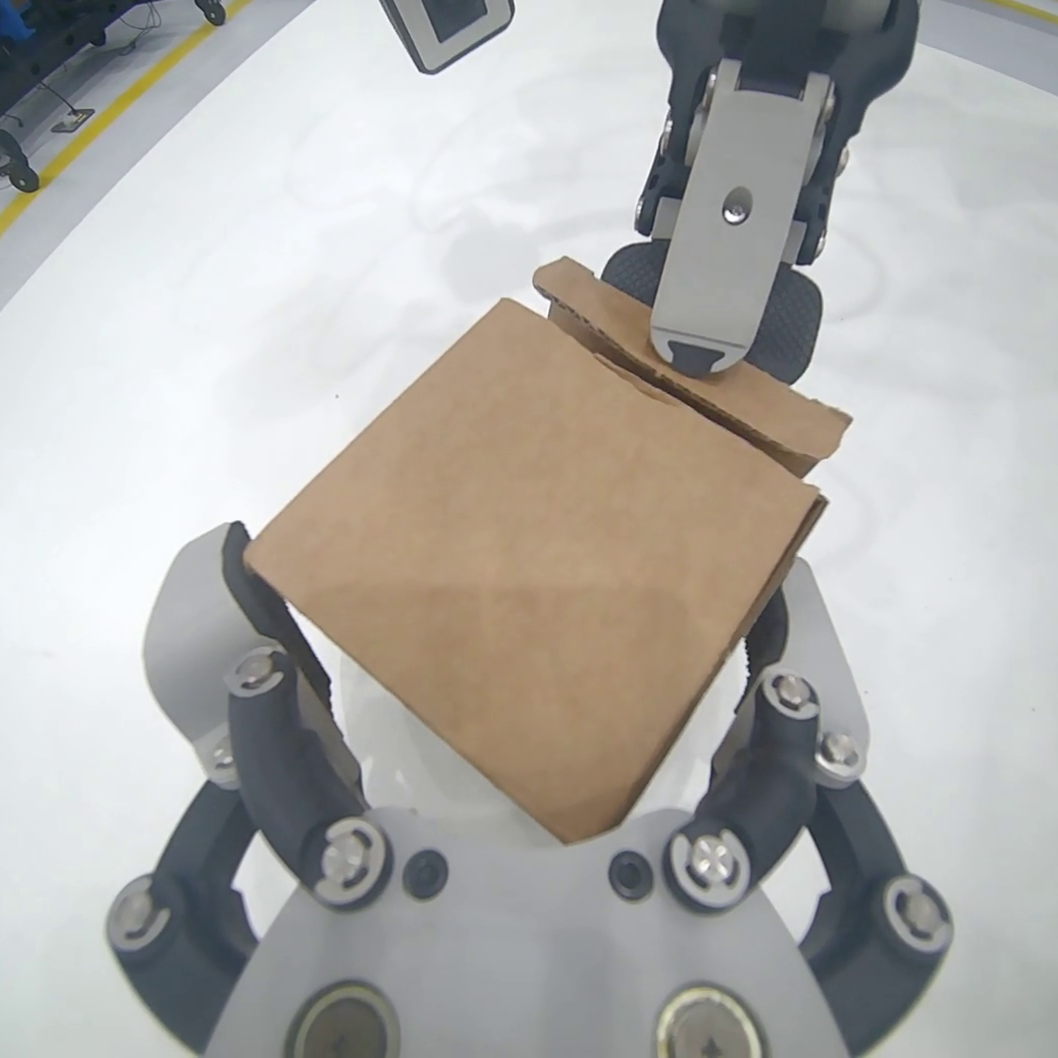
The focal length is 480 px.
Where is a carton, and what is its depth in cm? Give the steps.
Location: (545, 573)
Edge pixels: (369, 424), (711, 681)
Apparent size = √((711 − 369)² + (681 − 424)²) = 428 px
Actual size ≈ 8.5 cm
Distance from the camera = focal length × actual size / apparent size = 480 × 8.5 / 428 = 9.5 cm
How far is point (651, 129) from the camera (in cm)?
26.0
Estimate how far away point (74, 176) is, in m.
1.23
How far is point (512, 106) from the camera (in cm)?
26.8
